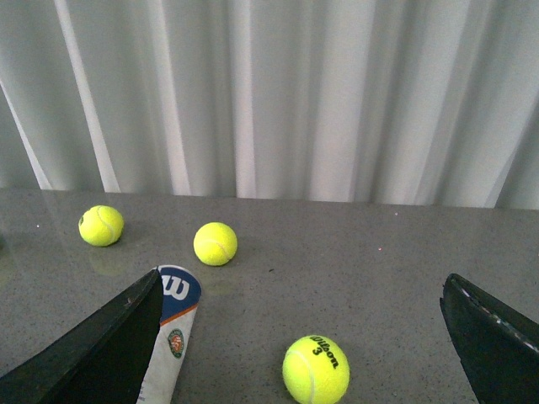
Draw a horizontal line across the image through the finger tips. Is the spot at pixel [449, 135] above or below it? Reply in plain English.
The spot at pixel [449, 135] appears above the finger tips in the image.

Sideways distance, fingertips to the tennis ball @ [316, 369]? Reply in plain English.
3.5 centimetres right, approximately.

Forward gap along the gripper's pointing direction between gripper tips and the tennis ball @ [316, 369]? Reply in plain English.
Roughly 11.9 centimetres.

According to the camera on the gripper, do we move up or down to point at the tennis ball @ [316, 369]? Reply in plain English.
In the picture, down.

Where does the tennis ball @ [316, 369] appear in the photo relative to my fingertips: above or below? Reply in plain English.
The tennis ball @ [316, 369] appears below the fingertips in the photo.

